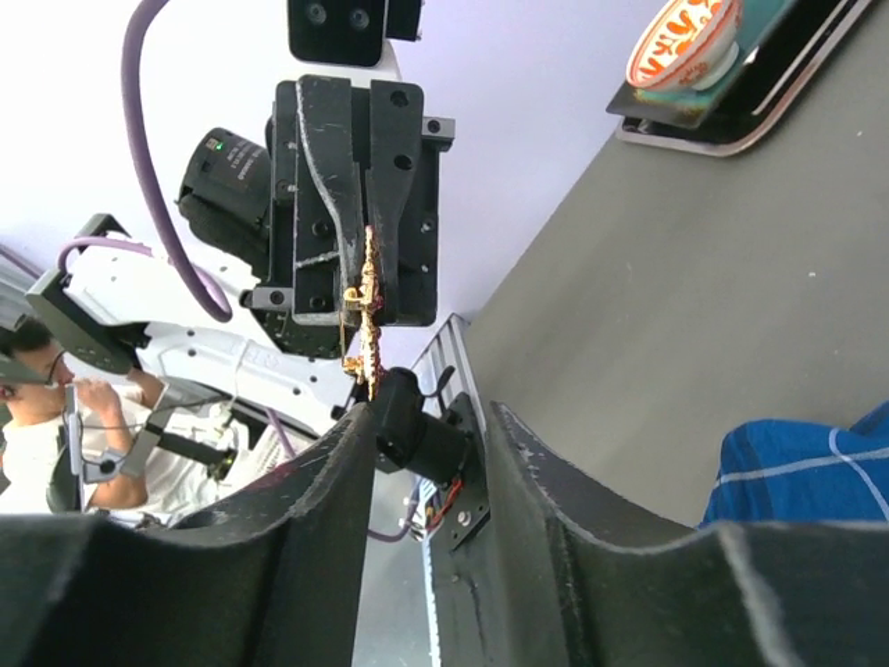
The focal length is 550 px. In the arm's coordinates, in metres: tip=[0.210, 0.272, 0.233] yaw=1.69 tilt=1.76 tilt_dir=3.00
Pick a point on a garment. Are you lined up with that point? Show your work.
Garment: at (785, 471)
Going straight down, the gripper lands at: (872, 664)
Gap right in the picture ~ 0.024 m (as if seen from straight overhead; perspective puts the point's pixel left of the landing spot)
Gap up in the picture ~ 0.068 m
Picture right, in the arm's axes = (cos(yaw), sin(yaw)) = (cos(1.69), sin(1.69)) = (-0.119, 0.993)
Picture up, in the arm's axes = (-sin(yaw), cos(yaw)) = (-0.993, -0.119)
Move = gap right * picture right + gap up * picture up = 0.024 * (-0.119, 0.993) + 0.068 * (-0.993, -0.119) = (-0.070, 0.016) m
New position = tip + move = (0.210, 0.272) + (-0.070, 0.016) = (0.140, 0.288) m
Length of the move = sqrt((-0.070)**2 + 0.016**2) = 0.072 m
Lined up (within 0.02 m)? 0.072 >= 0.02, so no
